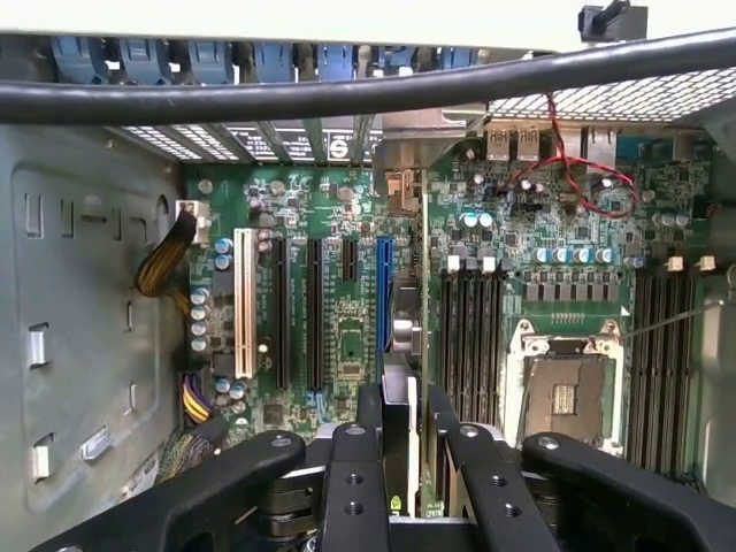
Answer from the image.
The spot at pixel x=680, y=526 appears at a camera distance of 75 mm.
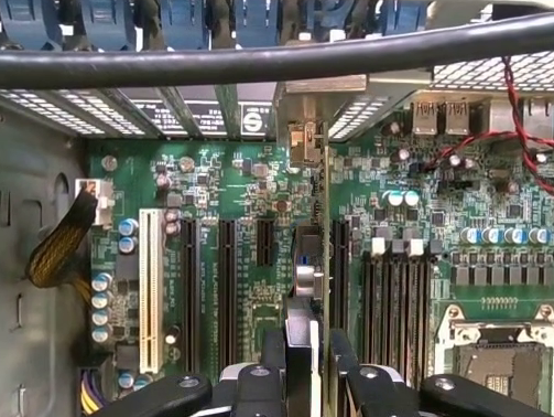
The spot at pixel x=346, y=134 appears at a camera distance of 217 mm.
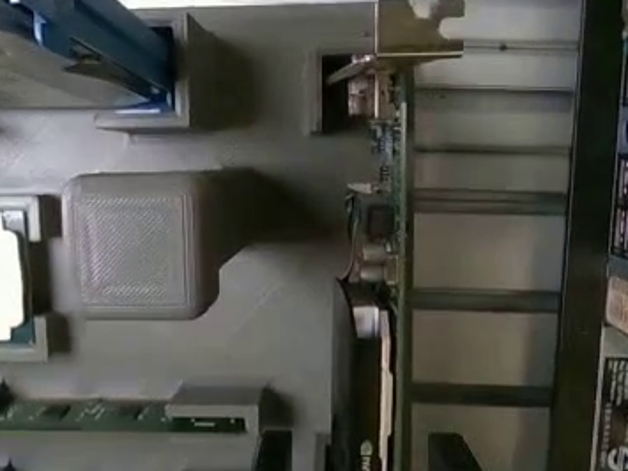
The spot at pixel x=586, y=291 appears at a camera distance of 262 mm.
